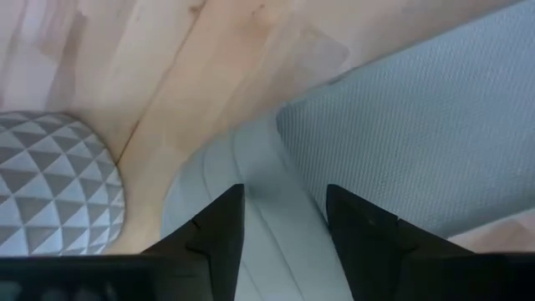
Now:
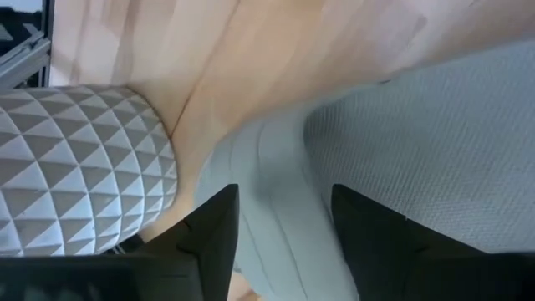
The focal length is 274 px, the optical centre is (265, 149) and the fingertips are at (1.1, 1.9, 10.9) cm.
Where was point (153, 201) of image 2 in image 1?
[98, 232]
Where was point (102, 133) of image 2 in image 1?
[40, 160]
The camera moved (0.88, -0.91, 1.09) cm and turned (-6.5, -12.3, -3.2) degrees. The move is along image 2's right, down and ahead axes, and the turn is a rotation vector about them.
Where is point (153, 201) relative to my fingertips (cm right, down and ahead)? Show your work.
Same point in image 1: (98, 232)
Lens distortion: small
Without the rotation = (98, 232) rotated by (6.5, 12.3, 3.2) degrees = (170, 186)
Disparity in x = 170 - 153 = 17 px
Pixels from centre = 170 - 265 = -95 px
Depth = (focal length * move right - pixels from centre * move ahead) / disparity = (274 * 0.88 - (-95) * 1.09) / 17 = (241.12 - (-103.55)) / 17 = 344.67 / 17 = 20.3 cm
Right of the camera = (x - centre x) * depth / focal length = (153 - 265) * 20.3 / 274 = -8.3 cm
Down from the camera = (y - centre y) * depth / focal length = (201 - 149) * 20.3 / 274 = 3.9 cm
From the fingertips = (right, down, depth) - fingertips = (-8.3, 3.9, 20.3) - (1.1, 1.9, 10.9) = (-9.4, 2.0, 9.4) cm
Is that point where the fingertips would close? no
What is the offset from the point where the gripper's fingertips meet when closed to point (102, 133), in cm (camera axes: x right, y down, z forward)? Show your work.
Same point in image 1: (40, 160)
Lens distortion: small
Without the rotation = (40, 160) rotated by (6.5, 12.3, 3.2) degrees = (125, 120)
Disparity in x = 125 - 102 = 23 px
Pixels from centre = 125 - 265 = -140 px
Depth = (focal length * move right - pixels from centre * move ahead) / disparity = (274 * 0.88 - (-140) * 1.09) / 23 = (241.12 - (-152.6)) / 23 = 393.72 / 23 = 17.1 cm
Right of the camera = (x - centre x) * depth / focal length = (102 - 265) * 17.1 / 274 = -10.2 cm
Down from the camera = (y - centre y) * depth / focal length = (133 - 149) * 17.1 / 274 = -1.0 cm
From the fingertips = (right, down, depth) - fingertips = (-10.2, -1.0, 17.1) - (1.1, 1.9, 10.9) = (-11.3, -2.9, 6.2) cm
Is that point where the fingertips would close? no
